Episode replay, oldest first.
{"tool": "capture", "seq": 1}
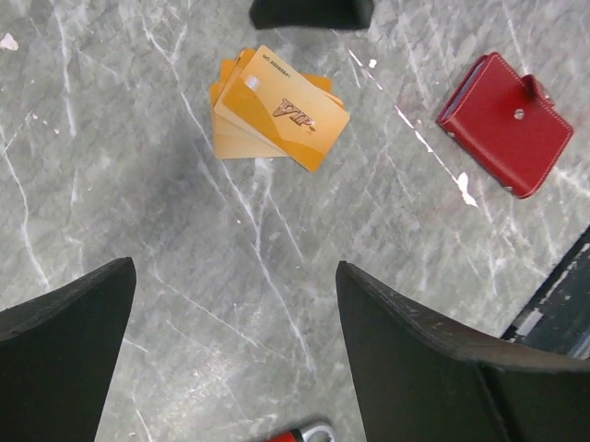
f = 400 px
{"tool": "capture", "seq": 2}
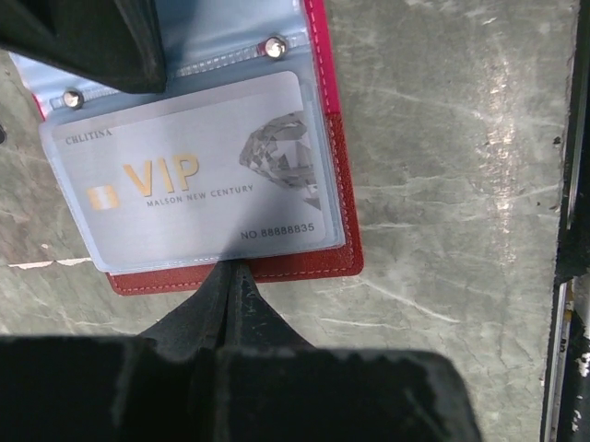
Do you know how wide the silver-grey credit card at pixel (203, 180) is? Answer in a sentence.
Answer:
The width of the silver-grey credit card at pixel (203, 180) is 0.056 m.
